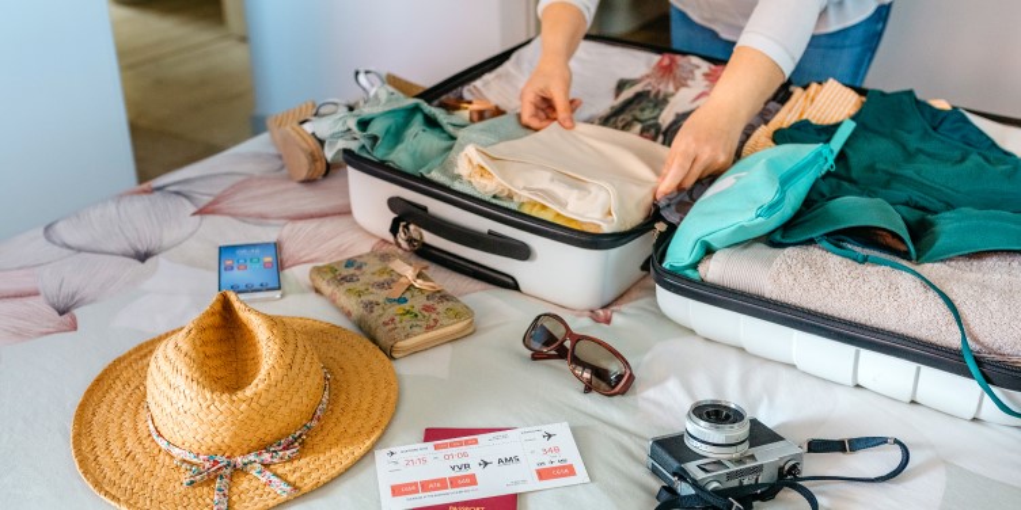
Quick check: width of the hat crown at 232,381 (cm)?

16.6 centimeters

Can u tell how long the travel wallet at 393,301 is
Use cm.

18.7 centimeters

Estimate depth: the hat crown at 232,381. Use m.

1.378 meters

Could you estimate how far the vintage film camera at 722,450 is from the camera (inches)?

51.6 inches

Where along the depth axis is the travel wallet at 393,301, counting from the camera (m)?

1.561 meters

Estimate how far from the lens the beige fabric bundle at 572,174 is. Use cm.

159.5 centimeters

